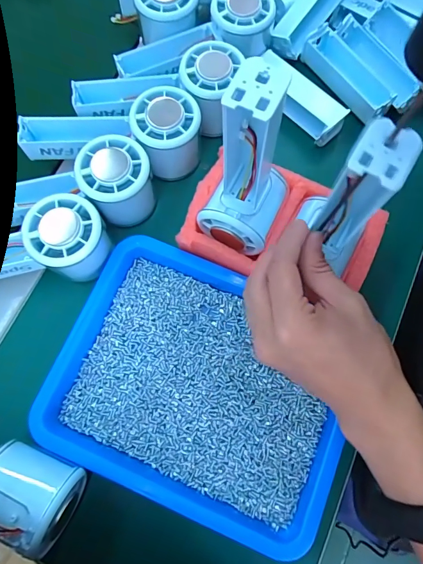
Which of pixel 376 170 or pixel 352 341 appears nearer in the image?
pixel 376 170

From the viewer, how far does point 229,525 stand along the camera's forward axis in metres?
0.25

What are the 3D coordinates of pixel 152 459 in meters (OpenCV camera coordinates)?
(-0.044, 0.133, 0.273)

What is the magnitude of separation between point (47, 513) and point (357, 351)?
0.21 metres

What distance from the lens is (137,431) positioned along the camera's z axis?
0.916ft

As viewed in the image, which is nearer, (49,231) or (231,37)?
(49,231)

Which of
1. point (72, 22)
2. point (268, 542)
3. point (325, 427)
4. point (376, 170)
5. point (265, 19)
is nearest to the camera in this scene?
point (376, 170)

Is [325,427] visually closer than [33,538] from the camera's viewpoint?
No

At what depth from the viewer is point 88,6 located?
1.568ft

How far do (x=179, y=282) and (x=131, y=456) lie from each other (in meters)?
0.14

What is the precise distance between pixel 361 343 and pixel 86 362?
205mm

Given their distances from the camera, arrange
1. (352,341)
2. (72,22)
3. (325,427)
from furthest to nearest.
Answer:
(72,22), (325,427), (352,341)

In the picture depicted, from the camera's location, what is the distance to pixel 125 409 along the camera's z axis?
283 millimetres

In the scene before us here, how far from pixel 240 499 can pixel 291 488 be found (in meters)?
0.04

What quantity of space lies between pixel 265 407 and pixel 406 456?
100 millimetres

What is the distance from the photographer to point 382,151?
0.17m

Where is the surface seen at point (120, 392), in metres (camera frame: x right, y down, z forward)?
(-0.071, 0.087, 0.287)

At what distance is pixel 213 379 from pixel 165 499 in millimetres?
88

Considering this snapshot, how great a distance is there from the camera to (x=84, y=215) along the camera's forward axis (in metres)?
0.28

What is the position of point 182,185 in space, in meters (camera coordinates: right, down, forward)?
(-0.027, -0.092, 0.347)

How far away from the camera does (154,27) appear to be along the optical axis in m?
0.33

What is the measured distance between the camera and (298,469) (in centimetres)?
26.7

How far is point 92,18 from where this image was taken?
48.9cm
